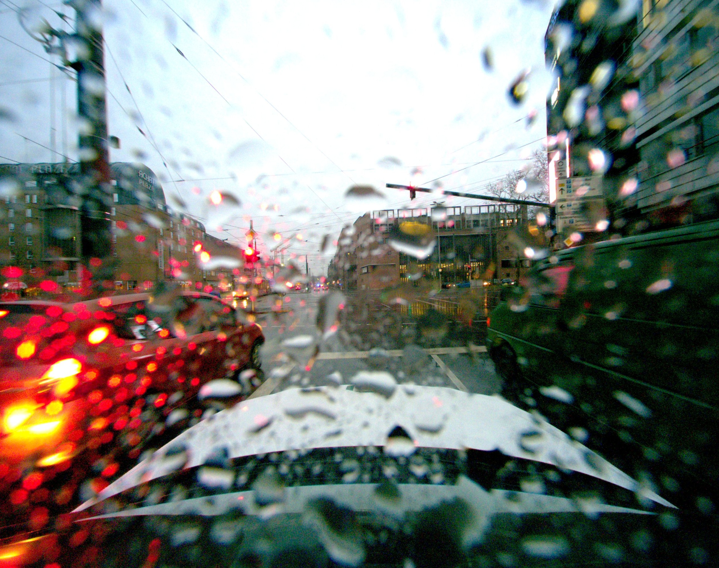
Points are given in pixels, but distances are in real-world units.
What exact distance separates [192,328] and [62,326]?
110 centimetres

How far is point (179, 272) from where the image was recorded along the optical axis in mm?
59196

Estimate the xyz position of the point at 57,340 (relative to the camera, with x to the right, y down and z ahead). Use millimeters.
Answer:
(-2796, 525, 2447)

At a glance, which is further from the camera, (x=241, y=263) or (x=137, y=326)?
(x=241, y=263)

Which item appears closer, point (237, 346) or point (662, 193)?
point (237, 346)

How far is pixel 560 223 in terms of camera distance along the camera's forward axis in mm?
14068

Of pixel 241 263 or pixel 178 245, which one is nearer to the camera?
pixel 241 263

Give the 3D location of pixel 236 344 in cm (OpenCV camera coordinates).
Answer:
(-195, 93, 410)

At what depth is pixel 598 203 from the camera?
44.9 ft

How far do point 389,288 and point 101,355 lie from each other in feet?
220

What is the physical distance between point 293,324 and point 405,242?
60491 mm

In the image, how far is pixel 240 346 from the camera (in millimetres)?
4227

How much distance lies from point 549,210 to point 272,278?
14.9 meters

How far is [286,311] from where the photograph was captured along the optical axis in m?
15.3

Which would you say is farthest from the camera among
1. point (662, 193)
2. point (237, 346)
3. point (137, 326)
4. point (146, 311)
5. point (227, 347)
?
point (662, 193)

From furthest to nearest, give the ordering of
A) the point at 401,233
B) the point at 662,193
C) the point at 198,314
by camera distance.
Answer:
the point at 401,233, the point at 662,193, the point at 198,314

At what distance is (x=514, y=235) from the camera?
1533 centimetres

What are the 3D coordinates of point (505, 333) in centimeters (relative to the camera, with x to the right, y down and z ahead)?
(191, 68, 366)

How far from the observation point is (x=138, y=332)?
2572 millimetres

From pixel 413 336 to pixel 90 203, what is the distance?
24.9 feet

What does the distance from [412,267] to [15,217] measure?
272 ft

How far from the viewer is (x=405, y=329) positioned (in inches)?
338

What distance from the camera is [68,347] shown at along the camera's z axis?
7.82 feet
